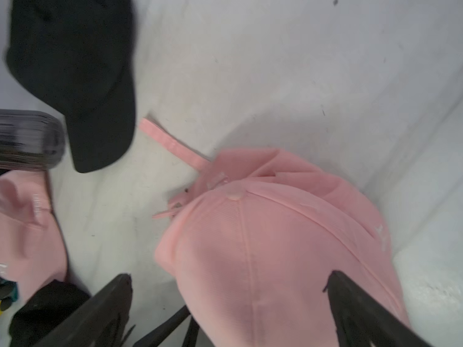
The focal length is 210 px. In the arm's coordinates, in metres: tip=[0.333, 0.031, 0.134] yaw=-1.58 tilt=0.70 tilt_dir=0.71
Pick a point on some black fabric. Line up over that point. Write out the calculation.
Black fabric: pixel (69, 60)
Spot straight below the gripper: (261, 253)
Gap right in the picture ~ -0.252 m
Gap up in the picture ~ 0.178 m
Picture right, in the arm's axes = (cos(yaw), sin(yaw)) = (cos(-1.58), sin(-1.58)) = (-0.009, -1.000)
Picture up, in the arm's axes = (-sin(yaw), cos(yaw)) = (1.000, -0.009)
Move = gap right * picture right + gap up * picture up = -0.252 * (-0.009, -1.000) + 0.178 * (1.000, -0.009) = (0.180, 0.250) m
Goal = tip + move = (0.333, 0.031) + (0.180, 0.250) = (0.513, 0.281) m
Distance to move = sqrt(0.180**2 + 0.250**2) = 0.308 m
Lined up before moving (within 0.02 m)? 0.308 >= 0.02, so no
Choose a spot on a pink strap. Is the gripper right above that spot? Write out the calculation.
Pink strap: pixel (147, 126)
Spot straight below the gripper: (261, 253)
Gap right in the picture ~ -0.191 m
Gap up in the picture ~ 0.109 m
Picture right, in the arm's axes = (cos(yaw), sin(yaw)) = (cos(-1.58), sin(-1.58)) = (-0.009, -1.000)
Picture up, in the arm's axes = (-sin(yaw), cos(yaw)) = (1.000, -0.009)
Move = gap right * picture right + gap up * picture up = -0.191 * (-0.009, -1.000) + 0.109 * (1.000, -0.009) = (0.111, 0.190) m
Goal = tip + move = (0.333, 0.031) + (0.111, 0.190) = (0.444, 0.221) m
Distance to move = sqrt(0.111**2 + 0.190**2) = 0.220 m
Lined up (within 0.02 m)? 0.220 >= 0.02, so no
